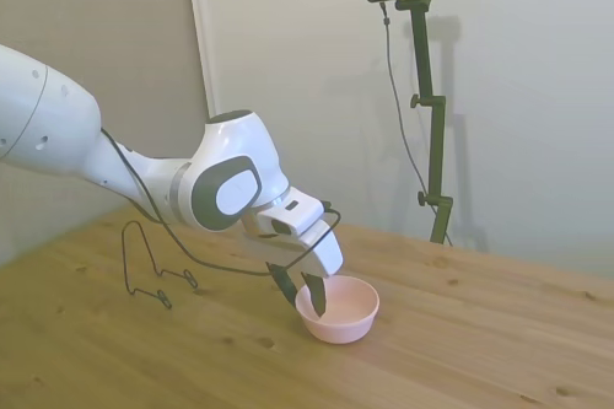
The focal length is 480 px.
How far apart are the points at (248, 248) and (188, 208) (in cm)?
22.5
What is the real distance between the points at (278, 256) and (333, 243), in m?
0.104
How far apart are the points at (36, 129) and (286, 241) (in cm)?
39.2
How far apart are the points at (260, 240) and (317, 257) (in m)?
0.124
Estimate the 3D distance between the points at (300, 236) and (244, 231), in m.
0.144
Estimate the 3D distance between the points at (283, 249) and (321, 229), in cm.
8.2
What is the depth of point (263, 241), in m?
0.748
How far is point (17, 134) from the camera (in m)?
0.451
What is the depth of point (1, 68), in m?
0.442
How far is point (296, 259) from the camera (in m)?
0.702
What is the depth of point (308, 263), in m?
0.683
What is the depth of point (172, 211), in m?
0.634
